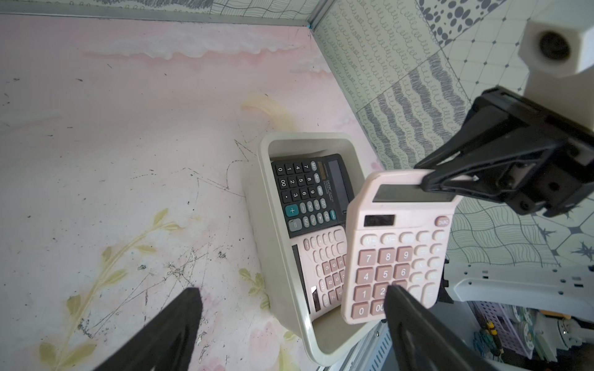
How far ahead, along the approach direction, is the pale pink plastic calculator @ (399, 218) from the gripper fingers?
[A] 59 mm
[B] 96 mm
Answer: B
Work out how the tool tip must move in its own frame to touch the white storage box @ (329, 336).
[A] left 50 mm; down 224 mm; forward 105 mm
[B] left 50 mm; up 224 mm; forward 105 mm
[C] right 50 mm; down 224 mm; forward 105 mm
[D] right 50 mm; up 224 mm; forward 105 mm
Answer: C
Are my finger tips less than 100 mm off from the black calculator @ (314, 187)?
[A] No
[B] Yes
Answer: A
Please report the left/right offset of the pale pink plastic calculator @ (399, 218) from the gripper.
[A] left 99 mm
[B] right 99 mm
Answer: B
